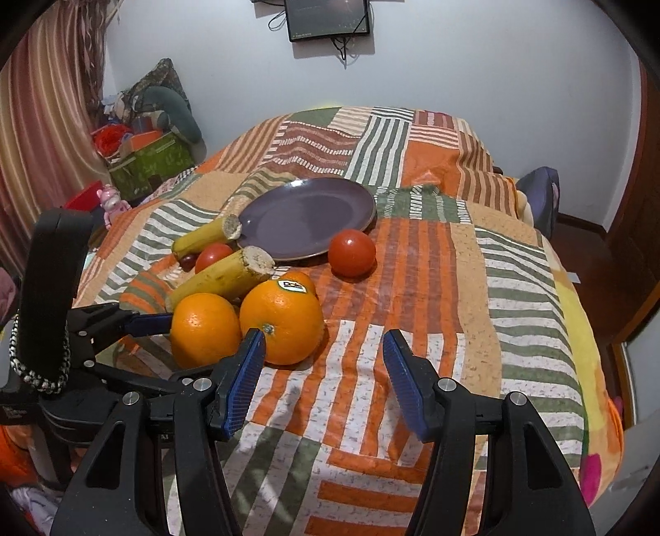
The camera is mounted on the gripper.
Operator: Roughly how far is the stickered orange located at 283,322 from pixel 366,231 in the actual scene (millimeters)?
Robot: about 179 millimeters
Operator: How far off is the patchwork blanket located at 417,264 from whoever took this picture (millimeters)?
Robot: about 249 millimeters
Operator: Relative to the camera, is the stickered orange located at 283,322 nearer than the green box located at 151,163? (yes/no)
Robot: yes
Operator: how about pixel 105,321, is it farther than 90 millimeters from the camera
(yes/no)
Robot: yes
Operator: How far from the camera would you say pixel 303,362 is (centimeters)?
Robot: about 18.5 centimeters
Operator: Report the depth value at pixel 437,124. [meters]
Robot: about 0.512 meters
